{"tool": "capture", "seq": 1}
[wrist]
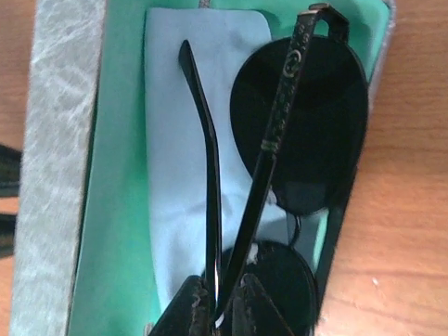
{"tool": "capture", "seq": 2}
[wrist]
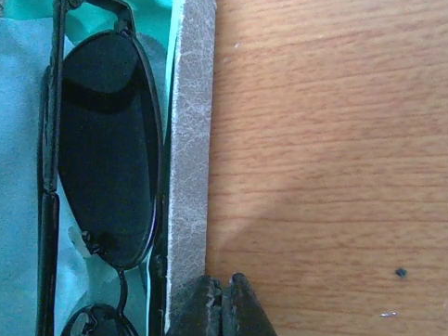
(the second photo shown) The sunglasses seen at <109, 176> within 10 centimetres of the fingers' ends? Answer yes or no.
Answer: Yes.
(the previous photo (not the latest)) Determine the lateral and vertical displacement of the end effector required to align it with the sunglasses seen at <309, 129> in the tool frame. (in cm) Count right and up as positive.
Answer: (+2.8, +2.9)
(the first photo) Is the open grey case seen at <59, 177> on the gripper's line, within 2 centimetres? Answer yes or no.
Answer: No.
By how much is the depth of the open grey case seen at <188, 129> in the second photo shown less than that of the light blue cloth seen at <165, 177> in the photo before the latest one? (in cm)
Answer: 4.5
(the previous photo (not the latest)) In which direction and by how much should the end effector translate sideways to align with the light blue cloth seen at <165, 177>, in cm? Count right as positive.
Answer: -2.0
